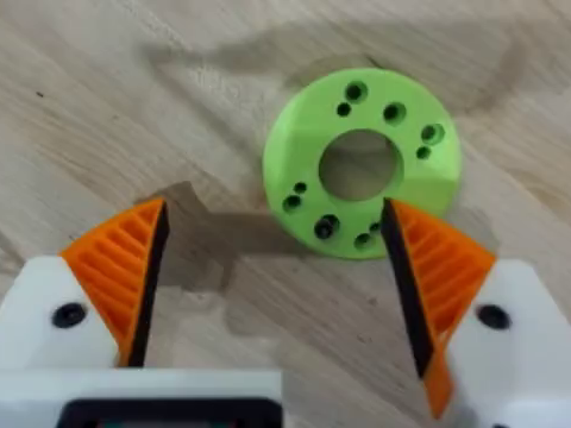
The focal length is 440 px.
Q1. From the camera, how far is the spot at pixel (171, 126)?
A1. 0.217 m.

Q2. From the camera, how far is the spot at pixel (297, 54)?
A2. 0.207 m.

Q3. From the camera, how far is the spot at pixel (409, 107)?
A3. 0.192 m.

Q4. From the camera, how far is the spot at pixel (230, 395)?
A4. 0.106 m.

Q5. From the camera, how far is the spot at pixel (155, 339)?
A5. 0.247 m.

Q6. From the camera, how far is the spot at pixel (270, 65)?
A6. 0.209 m.

